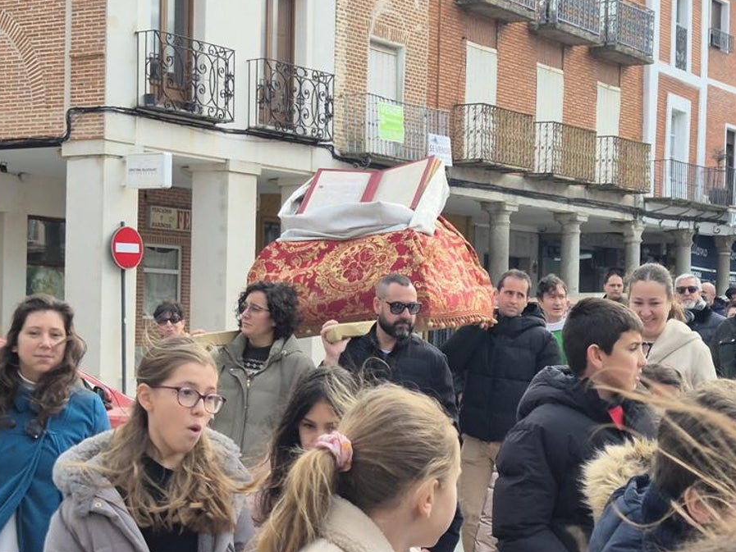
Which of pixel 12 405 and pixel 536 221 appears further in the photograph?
pixel 536 221

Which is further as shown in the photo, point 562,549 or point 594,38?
point 594,38

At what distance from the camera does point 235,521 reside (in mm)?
3494

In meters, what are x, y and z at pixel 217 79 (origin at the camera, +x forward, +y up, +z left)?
(18.86, 3.05, 2.34)

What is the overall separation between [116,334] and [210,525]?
1465 centimetres

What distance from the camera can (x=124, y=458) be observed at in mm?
3435

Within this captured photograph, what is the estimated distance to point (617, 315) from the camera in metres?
4.22

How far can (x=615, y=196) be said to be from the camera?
29601mm

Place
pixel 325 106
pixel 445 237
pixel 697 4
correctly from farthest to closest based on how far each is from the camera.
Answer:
pixel 697 4 > pixel 325 106 > pixel 445 237

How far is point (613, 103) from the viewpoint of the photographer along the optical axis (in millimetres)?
30070

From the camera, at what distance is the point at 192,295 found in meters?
19.5

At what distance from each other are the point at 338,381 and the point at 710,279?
108 feet

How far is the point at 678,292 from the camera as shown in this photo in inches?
403

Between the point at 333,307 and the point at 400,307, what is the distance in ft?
2.71

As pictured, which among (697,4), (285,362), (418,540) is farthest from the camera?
(697,4)

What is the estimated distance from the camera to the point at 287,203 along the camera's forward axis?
331 inches

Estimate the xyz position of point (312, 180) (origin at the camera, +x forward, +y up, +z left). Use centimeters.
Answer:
(855, 67, 39)

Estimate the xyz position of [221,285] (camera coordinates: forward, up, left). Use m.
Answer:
(19.20, -0.14, 2.30)

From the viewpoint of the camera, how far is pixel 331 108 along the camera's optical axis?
2108 centimetres

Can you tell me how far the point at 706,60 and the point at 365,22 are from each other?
1520 centimetres

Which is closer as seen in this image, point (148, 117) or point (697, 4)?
point (148, 117)

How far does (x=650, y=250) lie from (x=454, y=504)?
33.2m

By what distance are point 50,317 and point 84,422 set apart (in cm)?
44
